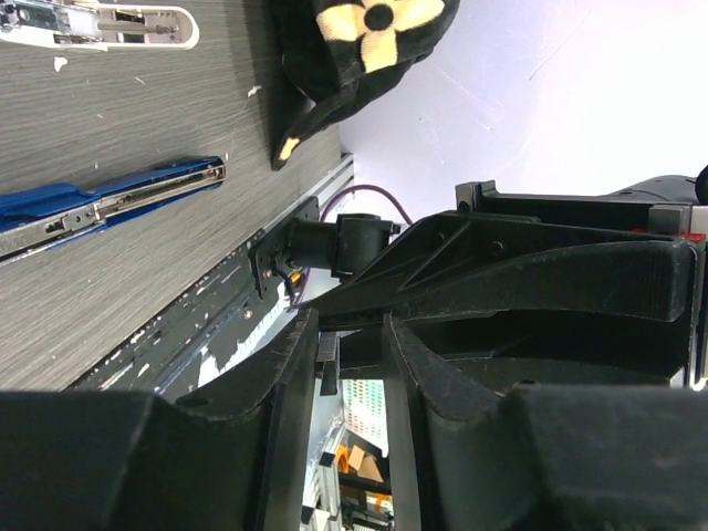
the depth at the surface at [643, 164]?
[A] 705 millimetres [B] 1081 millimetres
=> A
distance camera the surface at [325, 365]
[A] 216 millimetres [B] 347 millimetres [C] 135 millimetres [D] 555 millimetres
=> C
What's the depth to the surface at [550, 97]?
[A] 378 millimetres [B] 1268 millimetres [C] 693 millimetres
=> C
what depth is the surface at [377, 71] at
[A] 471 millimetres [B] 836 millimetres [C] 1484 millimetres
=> A
